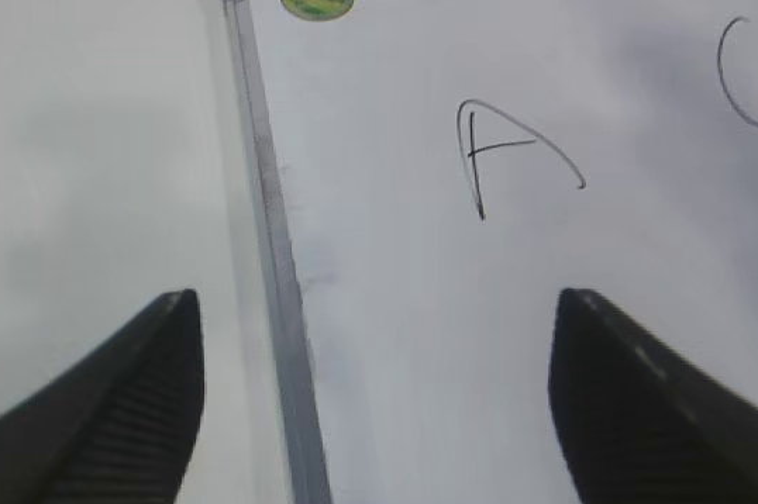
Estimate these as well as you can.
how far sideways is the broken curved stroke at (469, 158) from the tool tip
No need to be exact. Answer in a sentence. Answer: The left-right offset of the broken curved stroke at (469, 158) with respect to the end effector is 6 centimeters to the right.
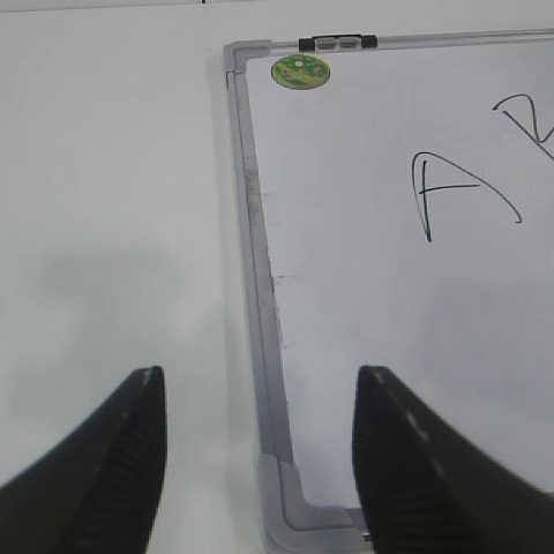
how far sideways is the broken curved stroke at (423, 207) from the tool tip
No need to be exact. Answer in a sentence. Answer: The left-right offset of the broken curved stroke at (423, 207) with respect to the end effector is 13 centimeters to the right.
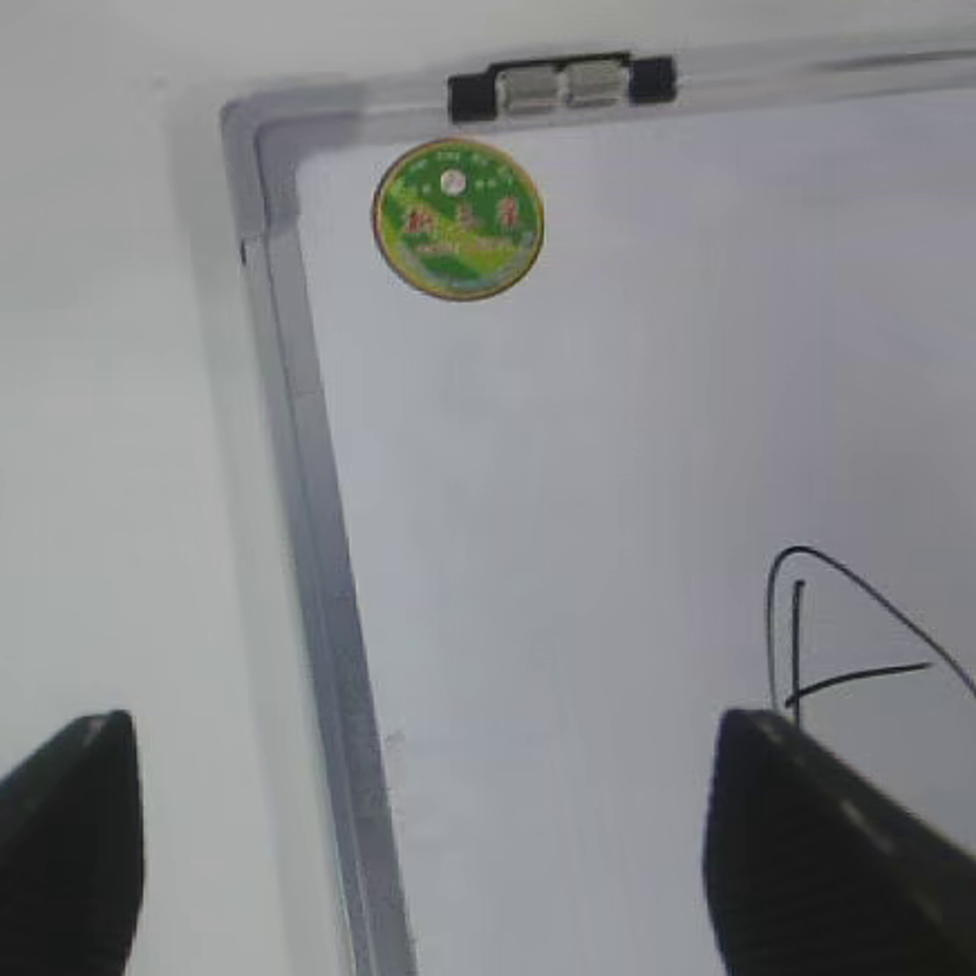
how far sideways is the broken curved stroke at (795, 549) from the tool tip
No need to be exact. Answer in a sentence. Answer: The left-right offset of the broken curved stroke at (795, 549) with respect to the end effector is 12 centimeters to the right.
